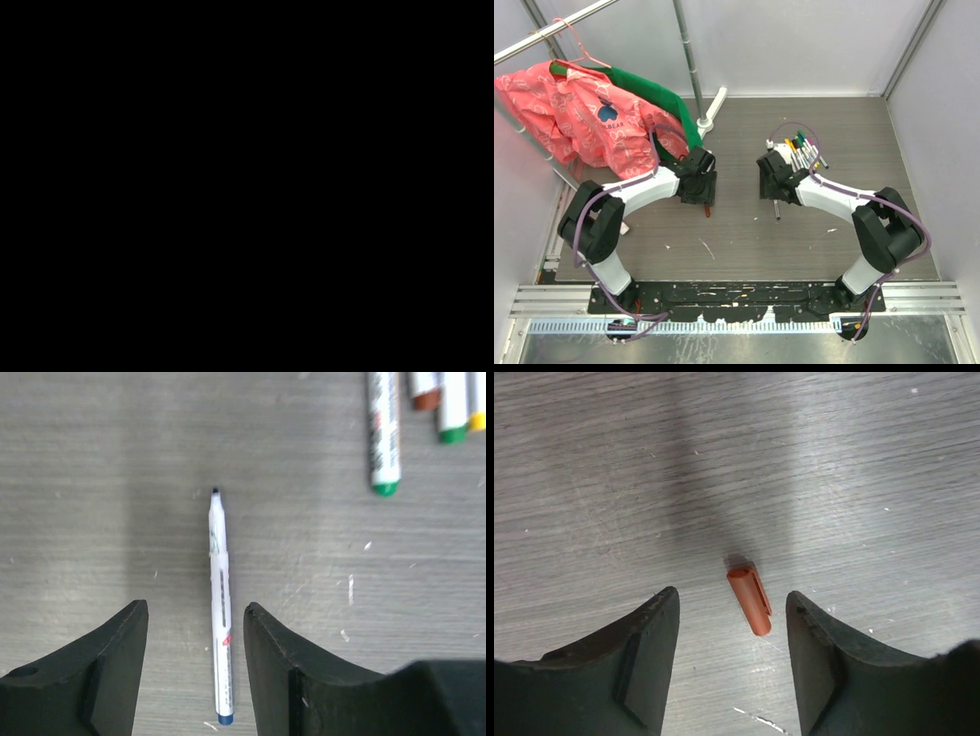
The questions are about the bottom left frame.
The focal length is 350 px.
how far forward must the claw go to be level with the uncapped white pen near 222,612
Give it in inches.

0.7 inches.

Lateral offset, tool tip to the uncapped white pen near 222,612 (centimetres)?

Right: 1.5 centimetres.

